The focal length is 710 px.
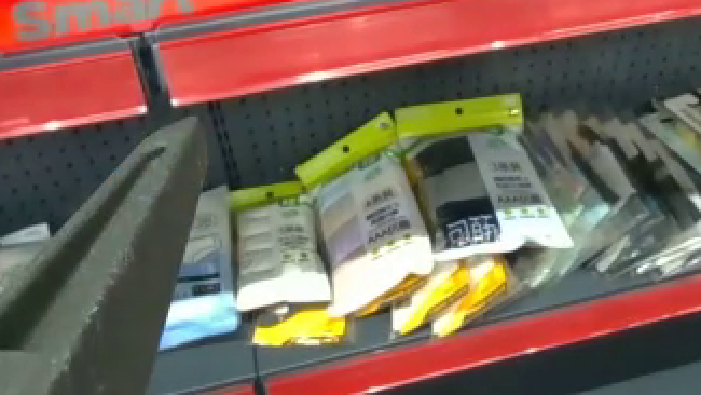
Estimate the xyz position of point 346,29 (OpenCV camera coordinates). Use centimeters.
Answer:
(-0.3, -10.7, 45.2)

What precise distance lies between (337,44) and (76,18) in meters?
0.155

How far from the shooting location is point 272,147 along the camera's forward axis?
891 millimetres

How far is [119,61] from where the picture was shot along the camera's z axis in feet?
1.457

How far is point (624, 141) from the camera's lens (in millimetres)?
878

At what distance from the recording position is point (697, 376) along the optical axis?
1065 millimetres

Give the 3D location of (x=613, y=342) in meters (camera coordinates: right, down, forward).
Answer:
(0.415, 0.230, 1.108)

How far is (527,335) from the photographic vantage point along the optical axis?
0.751 m

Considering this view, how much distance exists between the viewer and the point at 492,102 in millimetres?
864

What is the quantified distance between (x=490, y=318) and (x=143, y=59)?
45.7cm

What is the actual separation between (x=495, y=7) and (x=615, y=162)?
1.456 ft

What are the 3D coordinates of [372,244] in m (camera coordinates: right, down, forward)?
(0.022, 0.051, 0.763)

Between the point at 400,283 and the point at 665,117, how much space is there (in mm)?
451

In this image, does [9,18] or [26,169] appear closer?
[9,18]

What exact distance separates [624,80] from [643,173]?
15.7cm

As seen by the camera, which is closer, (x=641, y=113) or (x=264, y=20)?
(x=264, y=20)

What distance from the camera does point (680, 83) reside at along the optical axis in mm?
943

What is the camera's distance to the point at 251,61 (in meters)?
0.452

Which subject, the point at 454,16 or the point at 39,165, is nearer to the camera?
the point at 454,16

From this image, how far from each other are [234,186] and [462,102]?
0.998ft

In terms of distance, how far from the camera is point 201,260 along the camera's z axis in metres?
0.799
